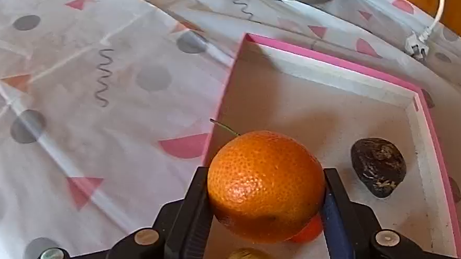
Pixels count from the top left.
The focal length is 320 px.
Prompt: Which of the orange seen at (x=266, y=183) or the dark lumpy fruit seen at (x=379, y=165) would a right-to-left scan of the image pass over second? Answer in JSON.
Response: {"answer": "the orange"}

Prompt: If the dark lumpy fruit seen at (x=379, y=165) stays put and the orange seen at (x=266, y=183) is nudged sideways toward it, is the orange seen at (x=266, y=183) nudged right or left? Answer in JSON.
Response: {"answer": "right"}

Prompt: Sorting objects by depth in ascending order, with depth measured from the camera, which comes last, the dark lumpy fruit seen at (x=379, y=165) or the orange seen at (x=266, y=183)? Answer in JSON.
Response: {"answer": "the dark lumpy fruit"}

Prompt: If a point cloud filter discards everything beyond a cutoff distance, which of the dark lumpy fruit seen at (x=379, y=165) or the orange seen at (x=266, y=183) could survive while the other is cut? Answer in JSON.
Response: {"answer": "the orange"}

